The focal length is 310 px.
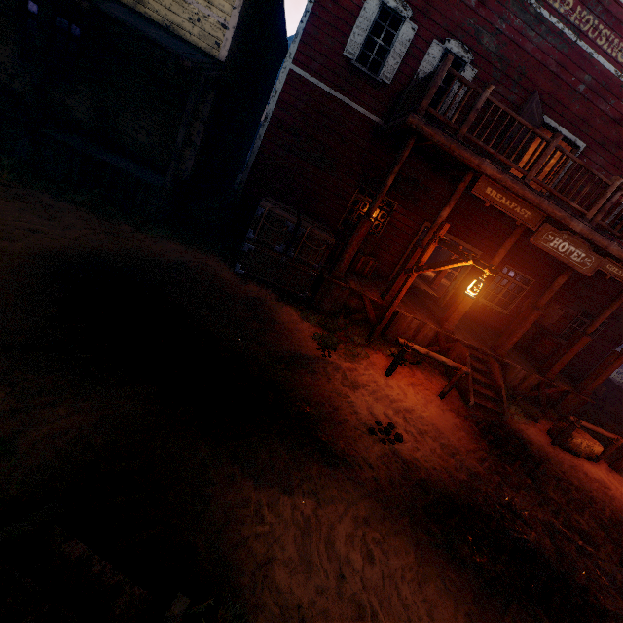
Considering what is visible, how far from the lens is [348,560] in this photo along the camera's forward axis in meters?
3.14

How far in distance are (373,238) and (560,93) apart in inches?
261

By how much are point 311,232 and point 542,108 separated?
7860 mm

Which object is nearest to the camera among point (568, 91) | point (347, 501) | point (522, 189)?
point (347, 501)

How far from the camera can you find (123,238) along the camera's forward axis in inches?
263

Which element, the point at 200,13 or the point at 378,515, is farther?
the point at 200,13

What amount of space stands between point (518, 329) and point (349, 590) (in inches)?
337

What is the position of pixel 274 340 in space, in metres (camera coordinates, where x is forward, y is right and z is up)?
(6.09, -0.71, -0.56)

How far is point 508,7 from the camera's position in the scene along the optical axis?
8.02m

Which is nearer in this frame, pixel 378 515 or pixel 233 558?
pixel 233 558

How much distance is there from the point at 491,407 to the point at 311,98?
31.5 feet

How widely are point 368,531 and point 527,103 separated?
10264mm

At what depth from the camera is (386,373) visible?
7.00m

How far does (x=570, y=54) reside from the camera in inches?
335

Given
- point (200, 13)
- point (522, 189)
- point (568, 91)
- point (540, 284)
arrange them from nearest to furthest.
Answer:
point (522, 189) < point (200, 13) < point (568, 91) < point (540, 284)

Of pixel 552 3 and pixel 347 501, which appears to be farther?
pixel 552 3

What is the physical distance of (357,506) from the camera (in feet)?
12.2

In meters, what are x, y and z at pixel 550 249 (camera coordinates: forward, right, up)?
(7.50, 5.75, 1.49)

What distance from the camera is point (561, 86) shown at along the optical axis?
8.82m

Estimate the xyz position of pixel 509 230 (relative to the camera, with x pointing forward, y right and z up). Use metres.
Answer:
(10.55, 6.71, 2.75)

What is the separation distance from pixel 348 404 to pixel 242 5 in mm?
9855

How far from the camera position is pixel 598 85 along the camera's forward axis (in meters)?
8.84

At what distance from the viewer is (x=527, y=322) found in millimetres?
8922
